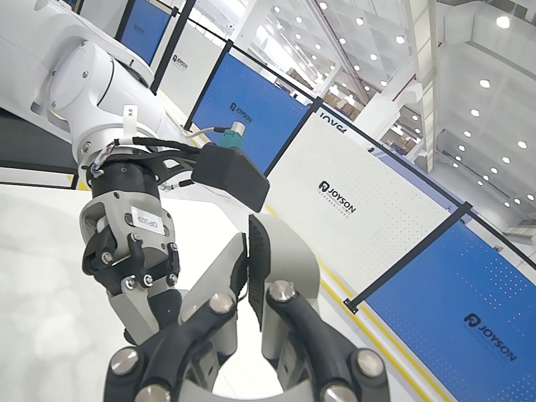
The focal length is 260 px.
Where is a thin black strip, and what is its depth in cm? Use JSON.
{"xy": [466, 208], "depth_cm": 145.0}
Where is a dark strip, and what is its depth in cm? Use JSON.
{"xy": [229, 42], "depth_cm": 181.8}
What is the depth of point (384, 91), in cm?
444.2
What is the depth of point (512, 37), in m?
2.99
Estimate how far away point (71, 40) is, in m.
0.23
